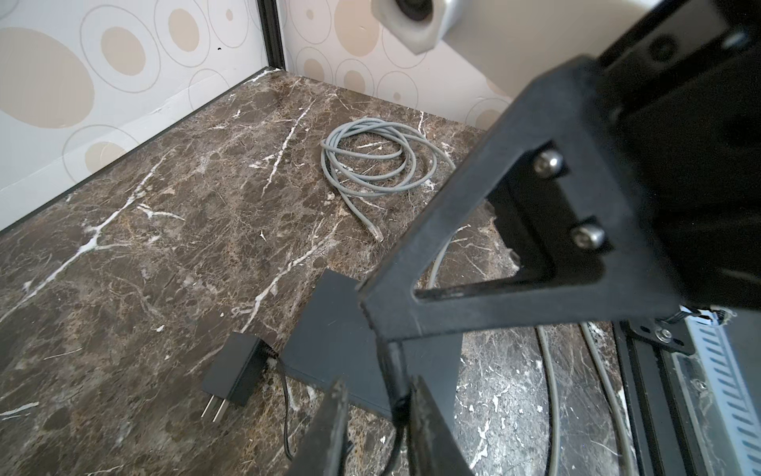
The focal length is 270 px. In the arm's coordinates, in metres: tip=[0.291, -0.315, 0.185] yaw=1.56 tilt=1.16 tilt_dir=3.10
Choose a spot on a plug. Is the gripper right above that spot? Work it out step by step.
Plug: at (398, 405)
Where the gripper would land: (374, 392)
Offset right in the picture ≈ 0.007 m
Offset up in the picture ≈ -0.005 m
Picture right, in the arm's axes = (cos(yaw), sin(yaw)) = (cos(1.56), sin(1.56)) = (0.011, 1.000)
Picture up, in the arm's axes = (-sin(yaw), cos(yaw)) = (-1.000, 0.011)
Move = offset right · picture right + offset up · picture up = 0.007 · (0.011, 1.000) + (-0.005) · (-1.000, 0.011) = (0.005, 0.007) m
Goal = tip + move = (0.291, -0.315) + (0.005, 0.007) = (0.296, -0.308) m
Distance to move = √(0.005² + 0.007²) = 0.009 m
Lined up (within 0.02 m)? 0.009 < 0.02, so yes
